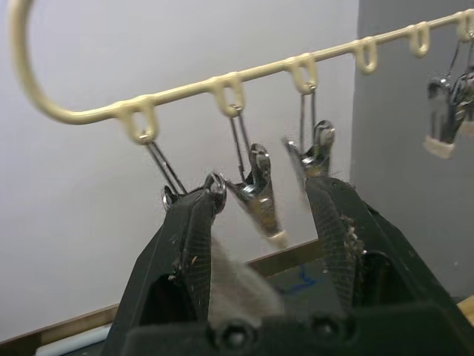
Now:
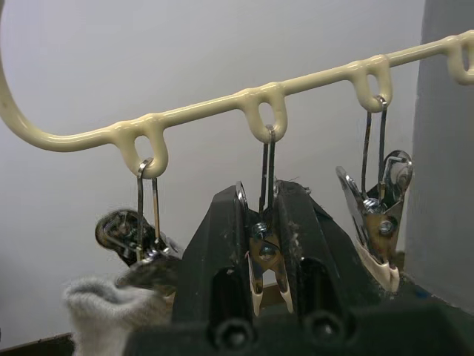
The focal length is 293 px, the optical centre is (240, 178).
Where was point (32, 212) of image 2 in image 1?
out of view
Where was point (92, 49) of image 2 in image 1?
[36, 28]
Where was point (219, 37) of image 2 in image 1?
[174, 22]
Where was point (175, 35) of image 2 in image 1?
[128, 18]
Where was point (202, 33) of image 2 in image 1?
[157, 17]
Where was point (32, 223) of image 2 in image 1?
out of view
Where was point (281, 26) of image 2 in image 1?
[236, 14]
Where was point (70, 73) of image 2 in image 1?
[12, 53]
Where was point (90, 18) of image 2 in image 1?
out of view
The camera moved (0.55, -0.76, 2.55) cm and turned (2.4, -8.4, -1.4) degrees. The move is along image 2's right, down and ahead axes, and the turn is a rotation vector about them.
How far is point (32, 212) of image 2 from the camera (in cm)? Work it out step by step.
In image 1: out of view, so can't triangulate
Depth by eye ~ 74.6 cm
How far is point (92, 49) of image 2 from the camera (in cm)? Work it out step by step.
In image 1: (36, 28)
Lens distortion: too large to triangulate
Depth by eye ~ 65.9 cm
